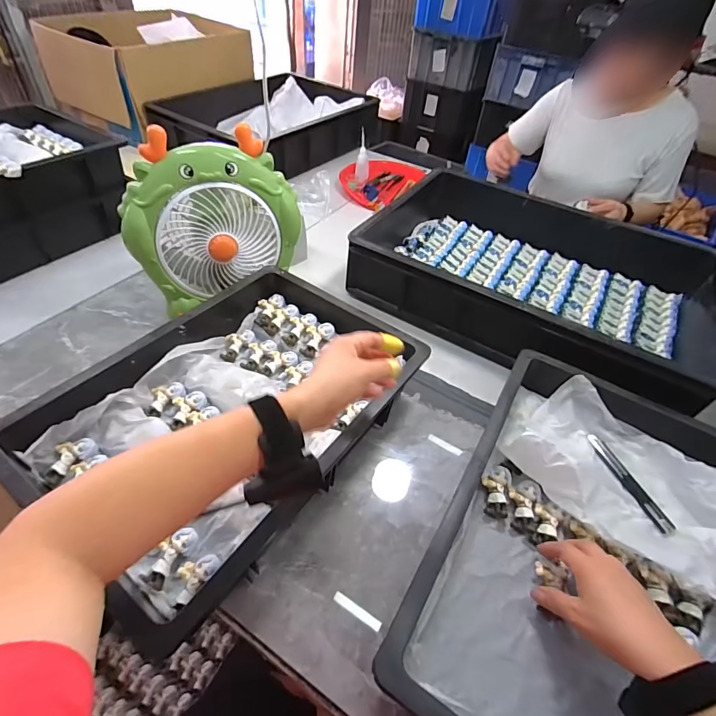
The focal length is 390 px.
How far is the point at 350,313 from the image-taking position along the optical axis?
622 mm

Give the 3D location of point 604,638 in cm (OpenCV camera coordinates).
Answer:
(19.4, 22.2, 31.1)

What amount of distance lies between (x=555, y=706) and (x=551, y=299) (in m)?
0.618

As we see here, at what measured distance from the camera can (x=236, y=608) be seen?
0.390 m

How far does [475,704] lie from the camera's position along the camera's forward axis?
13.39 inches

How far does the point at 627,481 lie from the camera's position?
1.590 ft

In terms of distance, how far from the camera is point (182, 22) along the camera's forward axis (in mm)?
1129

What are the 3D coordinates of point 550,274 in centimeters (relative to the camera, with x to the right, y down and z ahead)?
(38.4, -16.6, 80.9)

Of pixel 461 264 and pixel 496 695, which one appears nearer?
pixel 496 695

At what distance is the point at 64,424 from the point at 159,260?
0.857 ft

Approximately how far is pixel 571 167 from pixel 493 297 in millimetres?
746

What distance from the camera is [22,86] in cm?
106.9

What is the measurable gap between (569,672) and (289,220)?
0.653 metres

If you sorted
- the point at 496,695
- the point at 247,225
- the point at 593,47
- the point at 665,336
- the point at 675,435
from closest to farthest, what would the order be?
the point at 496,695 → the point at 675,435 → the point at 247,225 → the point at 665,336 → the point at 593,47

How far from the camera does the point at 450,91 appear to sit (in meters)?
2.095

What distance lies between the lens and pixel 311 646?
0.372 m

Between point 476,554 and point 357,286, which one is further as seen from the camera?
point 357,286

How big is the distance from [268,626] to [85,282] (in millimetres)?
694

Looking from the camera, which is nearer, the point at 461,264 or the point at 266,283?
the point at 266,283

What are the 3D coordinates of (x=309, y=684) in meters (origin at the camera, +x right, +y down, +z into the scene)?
(-0.046, 0.304, 0.354)

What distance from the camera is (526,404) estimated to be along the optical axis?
1.868 ft

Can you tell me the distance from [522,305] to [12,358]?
788 millimetres

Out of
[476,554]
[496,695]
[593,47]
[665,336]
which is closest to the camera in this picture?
[496,695]
